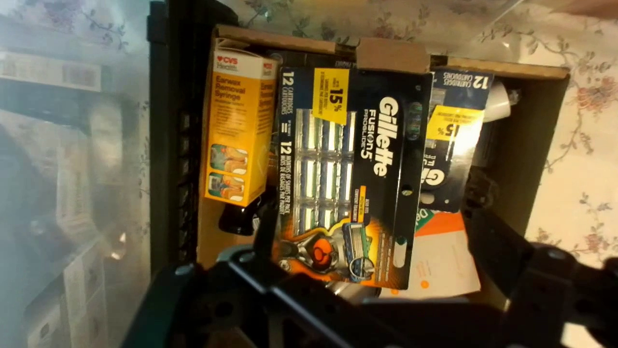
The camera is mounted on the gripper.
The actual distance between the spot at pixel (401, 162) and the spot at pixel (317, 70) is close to 10.9 centimeters.
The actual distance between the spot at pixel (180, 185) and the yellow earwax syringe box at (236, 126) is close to 6.9 centimeters.
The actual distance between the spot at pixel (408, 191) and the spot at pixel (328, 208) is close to 7.5 centimeters.
